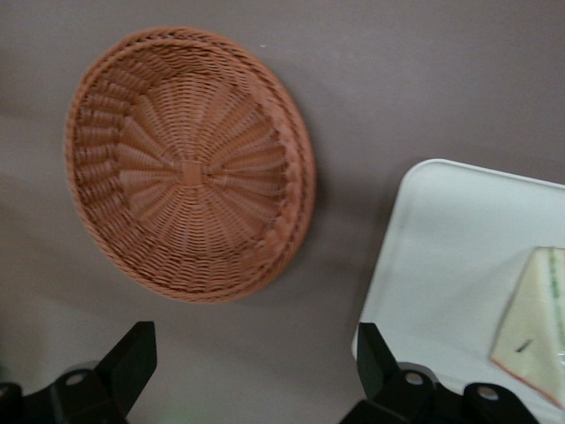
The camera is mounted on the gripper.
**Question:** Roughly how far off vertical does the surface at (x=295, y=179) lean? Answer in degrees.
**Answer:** 31°

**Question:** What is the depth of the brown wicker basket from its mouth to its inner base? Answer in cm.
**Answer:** 4.6 centimeters

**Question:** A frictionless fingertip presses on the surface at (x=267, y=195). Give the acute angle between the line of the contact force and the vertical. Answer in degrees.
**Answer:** 5°

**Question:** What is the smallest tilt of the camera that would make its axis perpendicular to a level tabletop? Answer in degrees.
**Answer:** 20°

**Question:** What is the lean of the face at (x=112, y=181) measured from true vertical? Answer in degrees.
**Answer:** 39°

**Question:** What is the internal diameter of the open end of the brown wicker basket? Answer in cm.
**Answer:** 27.3 centimeters

